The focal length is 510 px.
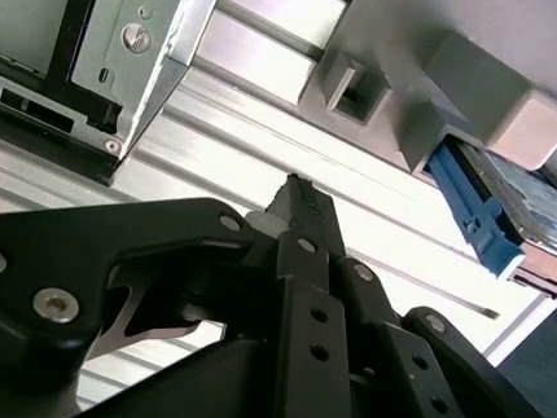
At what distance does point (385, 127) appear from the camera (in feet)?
1.17

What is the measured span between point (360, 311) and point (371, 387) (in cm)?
2.0

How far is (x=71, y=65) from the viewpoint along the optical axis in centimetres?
17.7

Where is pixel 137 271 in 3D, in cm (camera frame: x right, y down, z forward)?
(-2.6, 1.2, 9.4)

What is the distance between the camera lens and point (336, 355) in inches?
3.30

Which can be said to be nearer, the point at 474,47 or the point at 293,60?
the point at 474,47

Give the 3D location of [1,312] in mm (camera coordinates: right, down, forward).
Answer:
(-37, 14, 67)

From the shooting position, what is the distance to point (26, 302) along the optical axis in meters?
0.07

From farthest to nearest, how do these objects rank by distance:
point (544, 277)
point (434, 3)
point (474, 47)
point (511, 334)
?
point (511, 334) > point (434, 3) > point (474, 47) > point (544, 277)

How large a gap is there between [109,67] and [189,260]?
10.1cm

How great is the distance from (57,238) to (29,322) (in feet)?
0.07

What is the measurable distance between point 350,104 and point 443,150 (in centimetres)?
6.4

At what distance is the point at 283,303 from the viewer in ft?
0.30

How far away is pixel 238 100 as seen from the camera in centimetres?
35.4

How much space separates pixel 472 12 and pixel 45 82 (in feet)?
0.84

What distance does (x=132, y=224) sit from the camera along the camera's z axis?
0.322ft

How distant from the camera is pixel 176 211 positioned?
0.11 m

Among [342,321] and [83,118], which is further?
[83,118]

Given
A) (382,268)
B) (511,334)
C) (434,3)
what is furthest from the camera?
(511,334)

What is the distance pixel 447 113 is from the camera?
0.34 metres

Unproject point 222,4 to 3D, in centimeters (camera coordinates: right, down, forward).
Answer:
(-3.5, -12.7, 32.6)

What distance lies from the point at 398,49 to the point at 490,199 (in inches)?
5.10

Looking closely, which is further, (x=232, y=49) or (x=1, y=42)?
(x=232, y=49)
